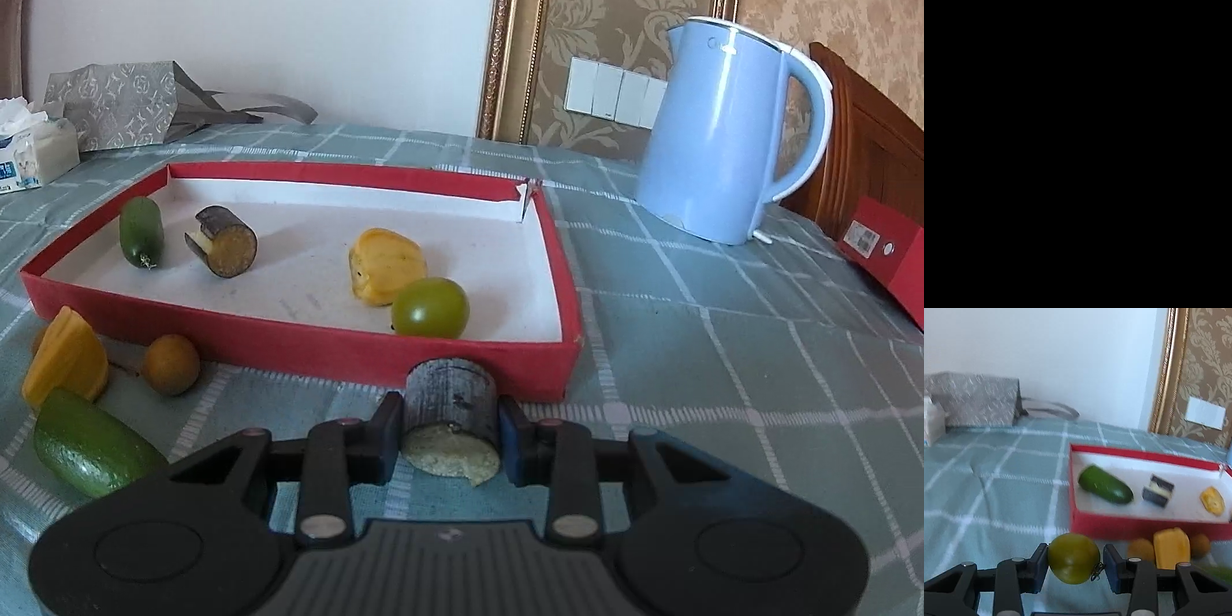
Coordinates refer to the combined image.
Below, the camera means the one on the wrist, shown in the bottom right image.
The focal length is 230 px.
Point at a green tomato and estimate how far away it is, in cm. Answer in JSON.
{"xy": [1074, 558], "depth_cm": 12.8}
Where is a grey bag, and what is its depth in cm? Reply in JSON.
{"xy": [971, 401], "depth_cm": 46.5}
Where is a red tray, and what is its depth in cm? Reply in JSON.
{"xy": [1139, 527], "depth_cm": 21.9}
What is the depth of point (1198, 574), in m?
0.08
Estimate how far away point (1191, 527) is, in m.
0.22
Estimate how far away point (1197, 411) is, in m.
0.70
